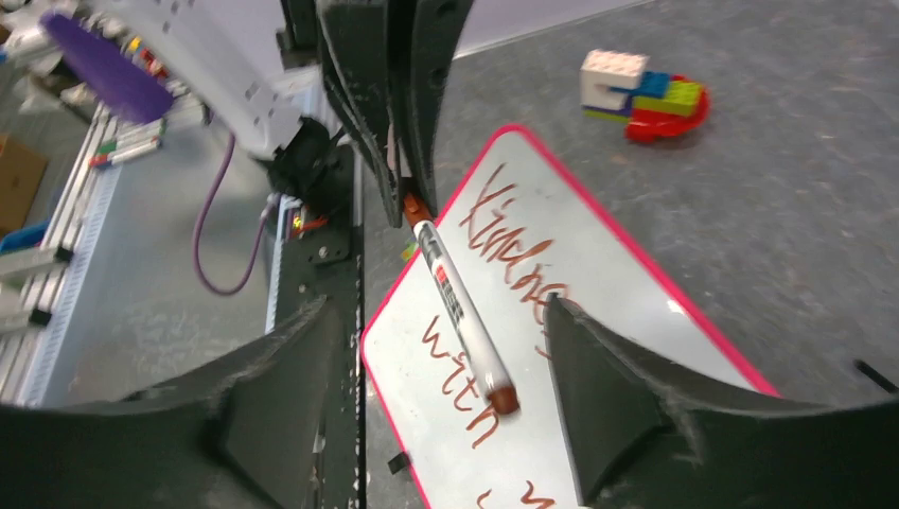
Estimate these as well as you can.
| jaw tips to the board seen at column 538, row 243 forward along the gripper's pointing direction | 5.2 inches |
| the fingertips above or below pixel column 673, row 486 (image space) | above |
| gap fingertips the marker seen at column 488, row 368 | 1.1 inches |
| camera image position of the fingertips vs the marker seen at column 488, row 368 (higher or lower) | higher |
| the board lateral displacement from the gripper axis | 2.6 inches to the right |
